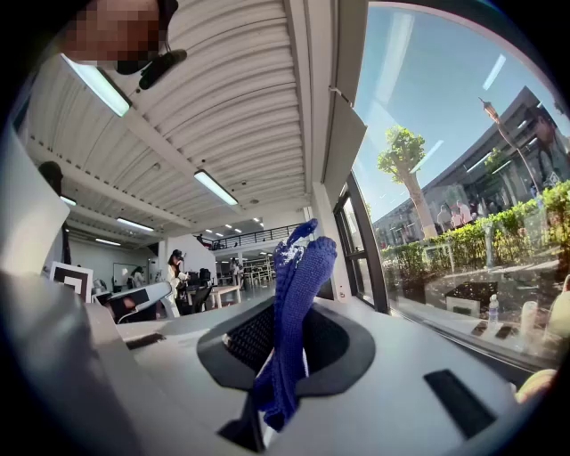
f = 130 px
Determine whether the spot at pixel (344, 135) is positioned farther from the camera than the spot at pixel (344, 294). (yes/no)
No
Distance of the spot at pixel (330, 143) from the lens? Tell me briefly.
Roughly 1.69 m from the viewpoint.
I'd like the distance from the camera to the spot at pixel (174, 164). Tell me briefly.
About 1.68 m.
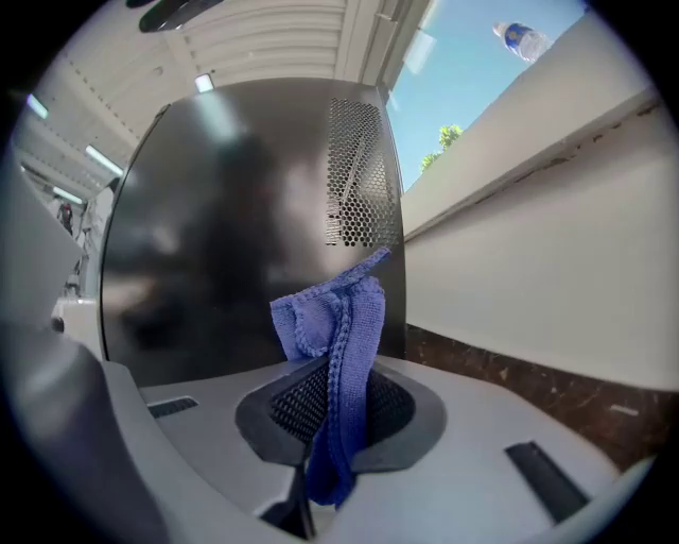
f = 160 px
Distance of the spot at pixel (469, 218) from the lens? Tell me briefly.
Roughly 0.21 m from the viewpoint.
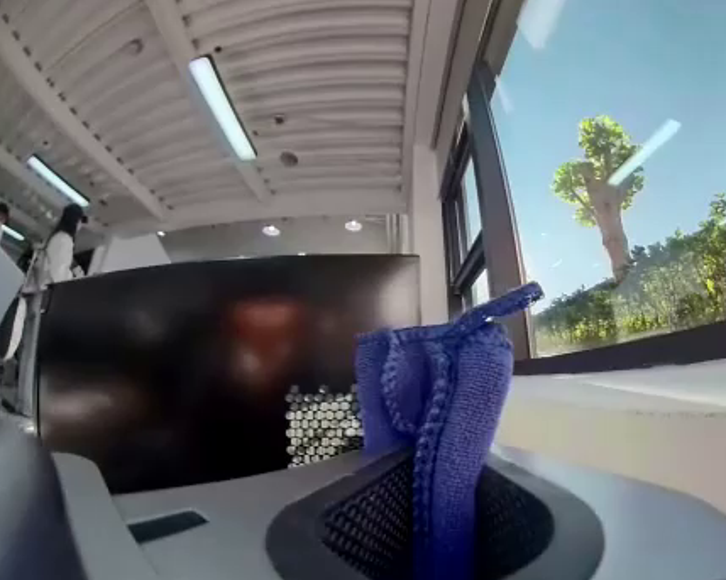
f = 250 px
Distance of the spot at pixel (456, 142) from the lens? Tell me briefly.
Roughly 1.63 m from the viewpoint.
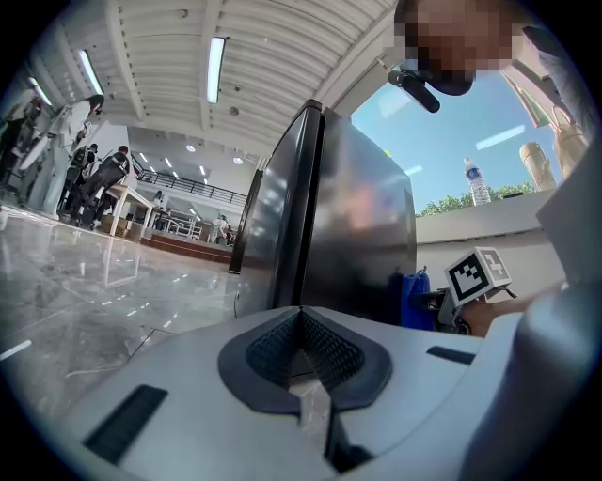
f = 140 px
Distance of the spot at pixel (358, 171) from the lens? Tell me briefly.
Roughly 0.25 m from the viewpoint.
